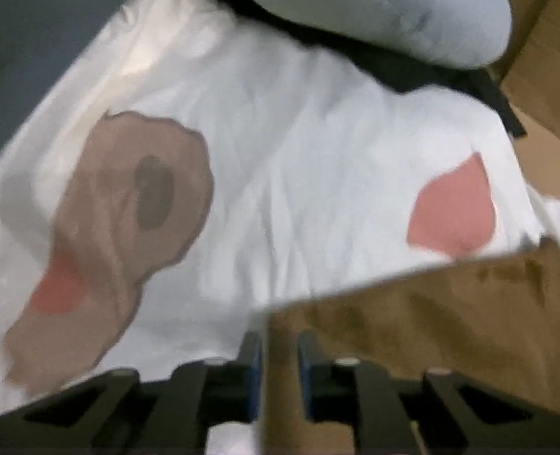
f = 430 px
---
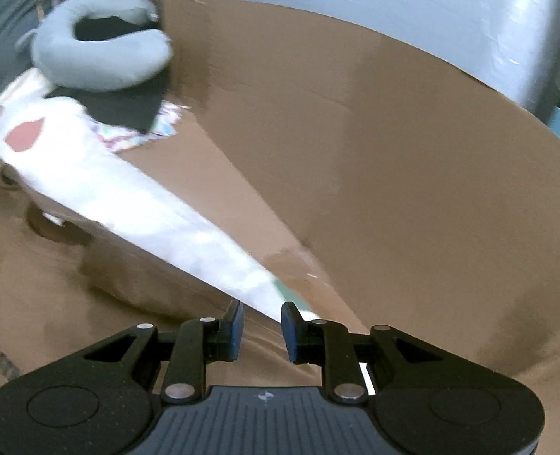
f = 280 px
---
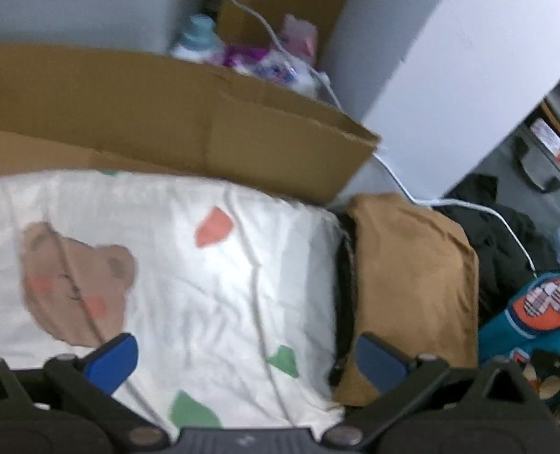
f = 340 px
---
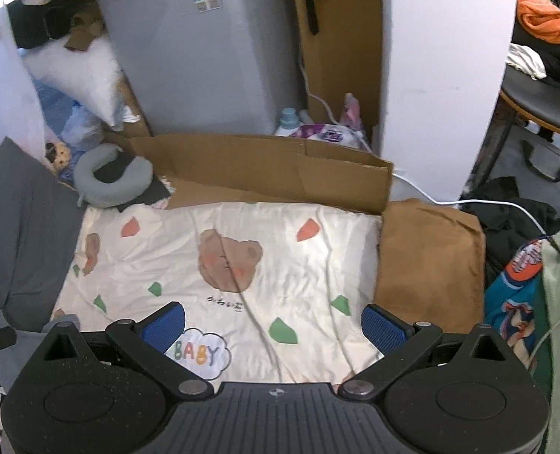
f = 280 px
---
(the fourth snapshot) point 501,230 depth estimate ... 59.7cm
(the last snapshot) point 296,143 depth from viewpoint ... 69.8cm
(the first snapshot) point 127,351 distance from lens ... 18.5cm
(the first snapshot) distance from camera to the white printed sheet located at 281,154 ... 20.2cm
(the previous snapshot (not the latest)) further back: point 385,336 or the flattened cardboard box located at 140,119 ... The flattened cardboard box located at 140,119
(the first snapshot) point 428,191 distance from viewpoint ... 21.1cm
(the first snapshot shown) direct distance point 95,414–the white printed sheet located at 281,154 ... 15.2cm
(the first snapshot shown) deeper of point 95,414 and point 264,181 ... Point 264,181
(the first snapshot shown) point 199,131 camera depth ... 20.5cm
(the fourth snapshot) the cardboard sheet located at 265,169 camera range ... 81.0cm
